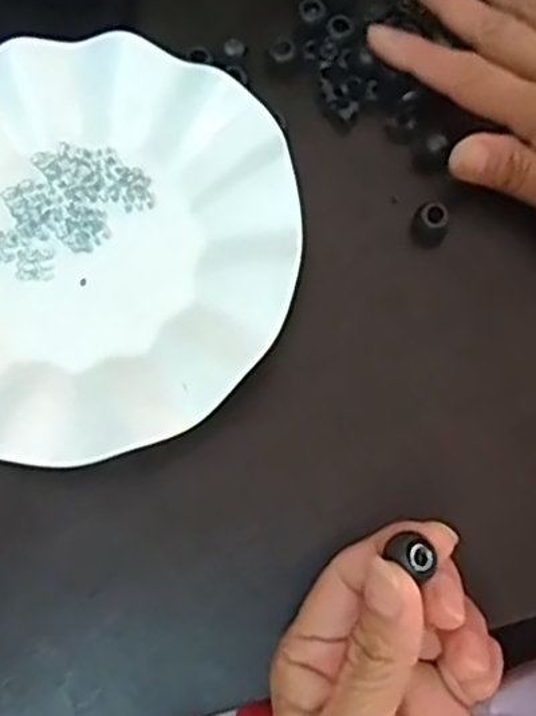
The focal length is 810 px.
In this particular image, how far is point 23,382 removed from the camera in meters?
0.326

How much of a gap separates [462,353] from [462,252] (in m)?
0.045

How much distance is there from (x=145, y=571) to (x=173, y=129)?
0.188m

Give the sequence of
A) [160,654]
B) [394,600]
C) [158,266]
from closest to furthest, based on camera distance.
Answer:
[394,600] < [160,654] < [158,266]

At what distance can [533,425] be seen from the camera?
344 mm

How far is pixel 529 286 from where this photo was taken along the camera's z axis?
0.357m

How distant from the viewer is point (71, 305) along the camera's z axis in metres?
0.341

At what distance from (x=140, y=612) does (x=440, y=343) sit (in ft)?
0.544

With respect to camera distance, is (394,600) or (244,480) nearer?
(394,600)

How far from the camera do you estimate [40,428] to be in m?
0.314

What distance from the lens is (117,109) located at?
0.357 m

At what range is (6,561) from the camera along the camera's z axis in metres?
0.321

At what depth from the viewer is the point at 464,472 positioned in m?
0.337

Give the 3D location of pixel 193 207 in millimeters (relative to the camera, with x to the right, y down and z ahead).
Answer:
(-32, -66, 350)

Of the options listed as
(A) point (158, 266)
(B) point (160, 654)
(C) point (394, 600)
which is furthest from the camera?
(A) point (158, 266)

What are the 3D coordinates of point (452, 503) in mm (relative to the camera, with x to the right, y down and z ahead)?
(74, 58, 331)

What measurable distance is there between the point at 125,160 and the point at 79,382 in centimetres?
10.3

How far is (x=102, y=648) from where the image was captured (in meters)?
0.310

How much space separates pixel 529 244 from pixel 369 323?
8.1 cm

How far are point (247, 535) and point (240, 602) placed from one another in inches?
1.00

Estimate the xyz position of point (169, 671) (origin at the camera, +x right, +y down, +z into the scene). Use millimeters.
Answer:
(-37, 116, 306)

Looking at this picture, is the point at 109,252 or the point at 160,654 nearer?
the point at 160,654
